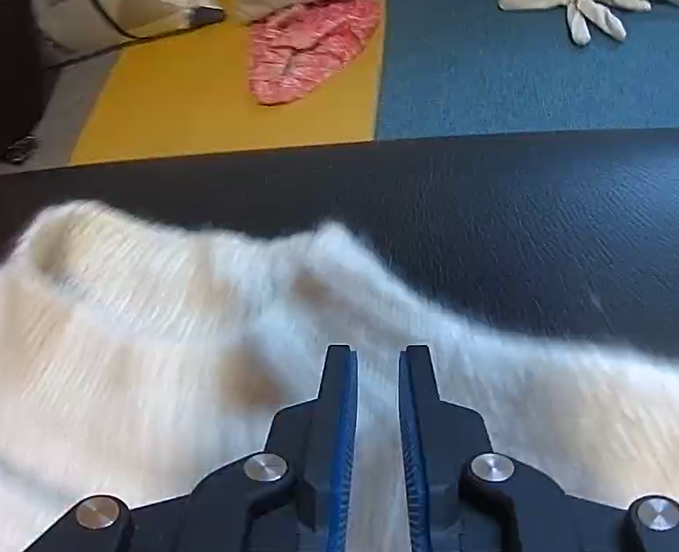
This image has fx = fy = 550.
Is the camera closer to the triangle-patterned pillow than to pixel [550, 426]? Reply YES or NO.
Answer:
I don't see any triangle-patterned pillow in this image.
Which is the more distant of pixel [105, 0] and pixel [491, 159]?
Answer:
Pixel [105, 0], I'd say.
Can you see the white glove? Reply YES or NO.
Answer:
YES
At which pixel can you see a pink cloth, and how far away, in millimetres?
Answer:
[308, 44], 484 mm
